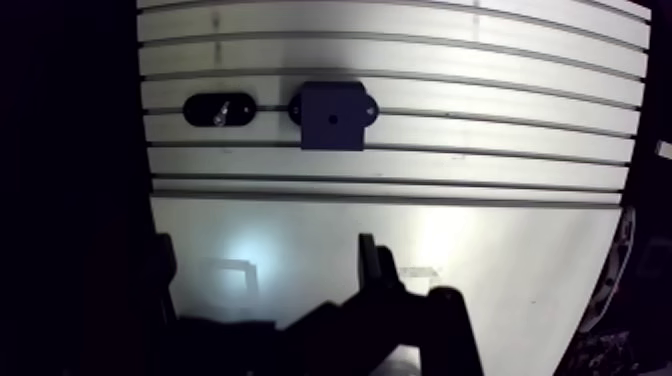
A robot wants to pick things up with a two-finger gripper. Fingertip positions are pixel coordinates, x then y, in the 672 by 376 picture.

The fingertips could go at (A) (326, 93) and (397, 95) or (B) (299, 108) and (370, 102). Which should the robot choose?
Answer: B

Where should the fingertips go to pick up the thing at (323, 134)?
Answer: [[297, 114], [370, 115]]

